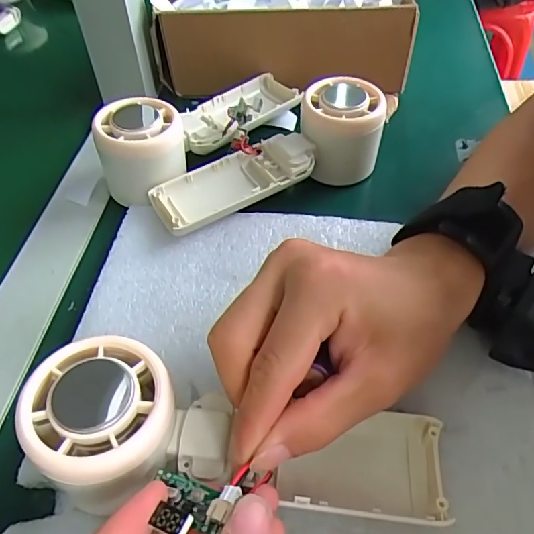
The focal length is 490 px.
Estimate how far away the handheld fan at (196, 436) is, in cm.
18.7
